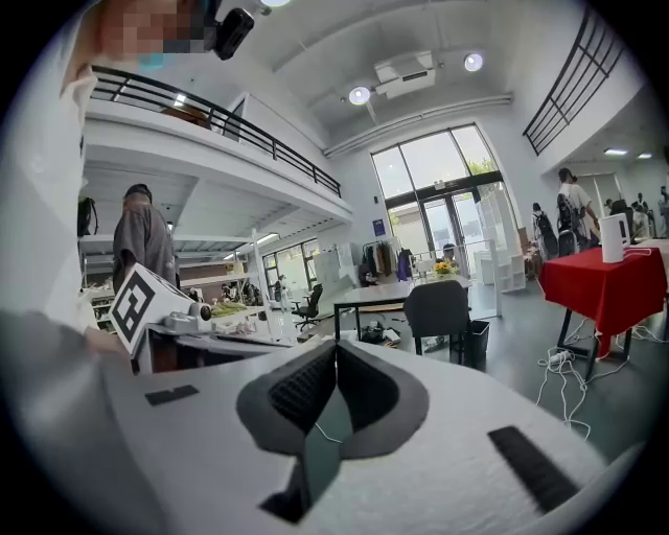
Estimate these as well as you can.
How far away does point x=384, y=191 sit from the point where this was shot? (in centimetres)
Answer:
Depth: 451.9 centimetres.
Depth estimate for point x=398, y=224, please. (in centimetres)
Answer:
That's 441.6 centimetres.
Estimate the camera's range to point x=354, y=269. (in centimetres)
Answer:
Somewhere near 435.5 centimetres.
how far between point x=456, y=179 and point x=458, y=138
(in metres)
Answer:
Somewhere around 1.436 metres.
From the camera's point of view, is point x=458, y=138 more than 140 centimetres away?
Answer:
yep
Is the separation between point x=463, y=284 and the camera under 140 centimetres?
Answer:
yep
